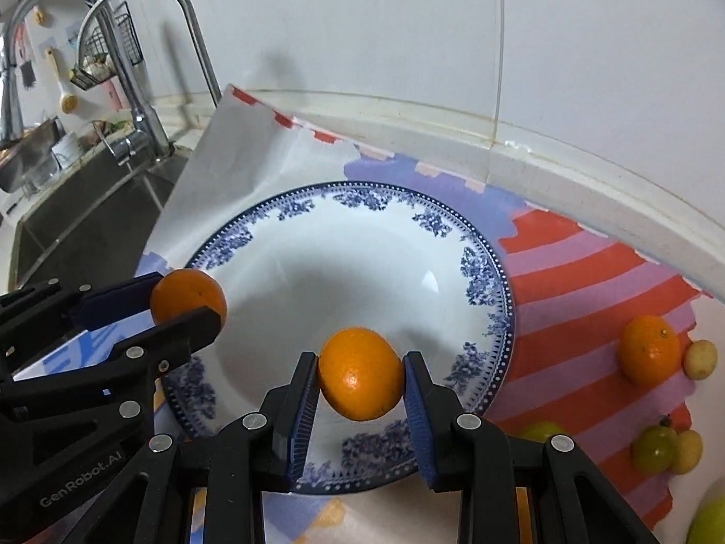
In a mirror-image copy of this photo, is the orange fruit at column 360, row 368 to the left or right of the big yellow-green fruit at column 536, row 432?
Right
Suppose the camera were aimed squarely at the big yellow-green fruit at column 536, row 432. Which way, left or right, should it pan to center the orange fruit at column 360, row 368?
Left
